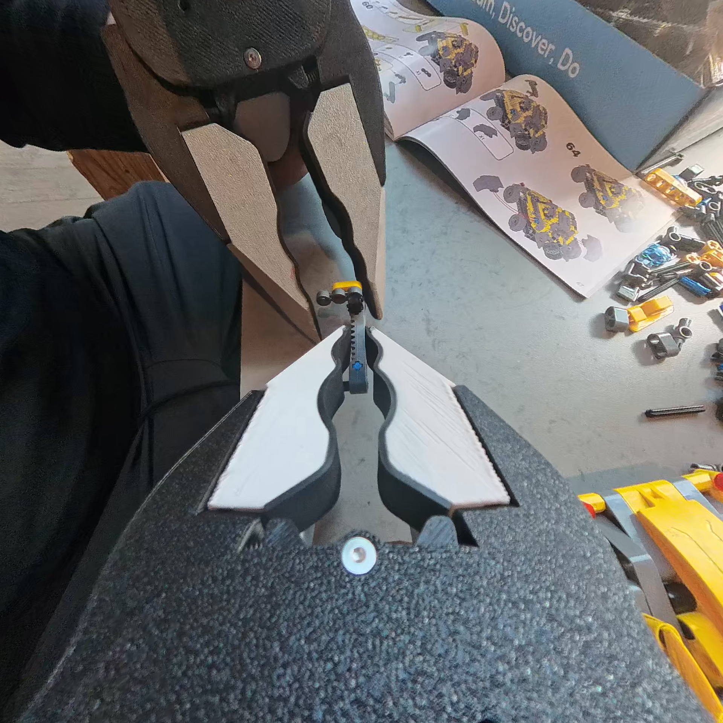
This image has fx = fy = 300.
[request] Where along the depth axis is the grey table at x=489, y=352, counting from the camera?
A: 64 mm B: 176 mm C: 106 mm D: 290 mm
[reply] B: 176 mm
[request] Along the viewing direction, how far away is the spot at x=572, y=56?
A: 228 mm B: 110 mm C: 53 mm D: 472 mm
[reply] A: 228 mm
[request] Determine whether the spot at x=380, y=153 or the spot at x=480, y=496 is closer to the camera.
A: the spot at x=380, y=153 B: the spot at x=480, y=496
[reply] B: the spot at x=480, y=496
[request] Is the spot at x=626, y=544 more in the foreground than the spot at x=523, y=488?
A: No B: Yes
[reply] A: No
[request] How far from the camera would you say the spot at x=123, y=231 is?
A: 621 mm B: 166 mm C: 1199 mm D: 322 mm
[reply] D: 322 mm
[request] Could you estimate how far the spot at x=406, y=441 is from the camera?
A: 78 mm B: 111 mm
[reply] A: 78 mm
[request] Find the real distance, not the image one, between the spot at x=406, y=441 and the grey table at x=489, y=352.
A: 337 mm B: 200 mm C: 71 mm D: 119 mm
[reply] D: 119 mm
